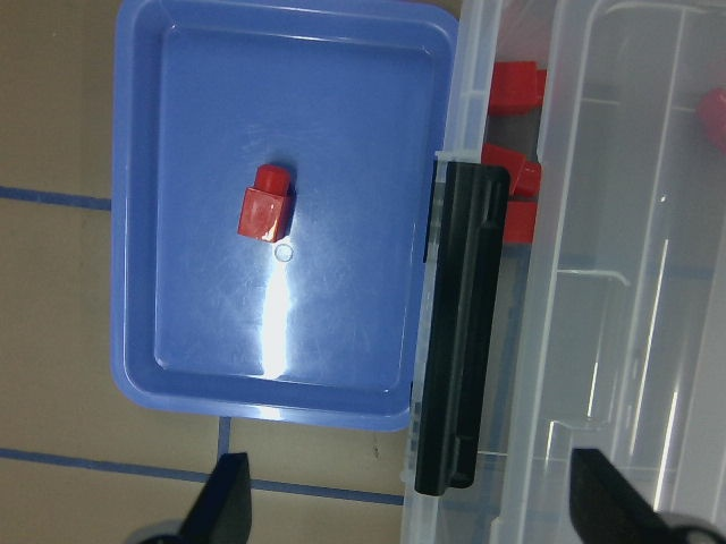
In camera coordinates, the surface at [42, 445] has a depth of 47.7 cm.
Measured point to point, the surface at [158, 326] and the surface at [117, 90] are 19.3 cm apart.
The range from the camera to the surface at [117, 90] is 39.1 cm.
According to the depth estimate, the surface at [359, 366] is 45.3 cm from the camera.
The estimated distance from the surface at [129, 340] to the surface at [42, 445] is 15.1 cm.
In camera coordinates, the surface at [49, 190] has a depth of 43.2 cm.
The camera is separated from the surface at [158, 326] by 45.1 cm.
